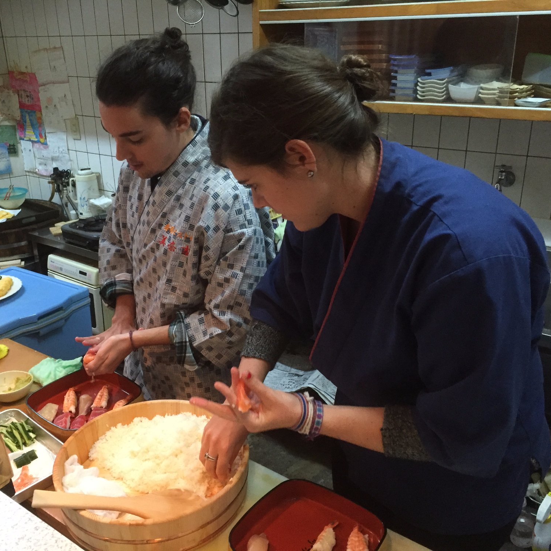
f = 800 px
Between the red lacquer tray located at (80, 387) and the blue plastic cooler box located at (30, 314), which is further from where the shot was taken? The blue plastic cooler box.
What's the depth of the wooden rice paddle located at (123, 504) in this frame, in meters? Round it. 1.38 m.
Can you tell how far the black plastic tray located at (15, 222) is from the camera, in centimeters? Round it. 320 cm.
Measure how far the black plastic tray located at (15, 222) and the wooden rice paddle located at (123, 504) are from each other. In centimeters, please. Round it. 205 cm.
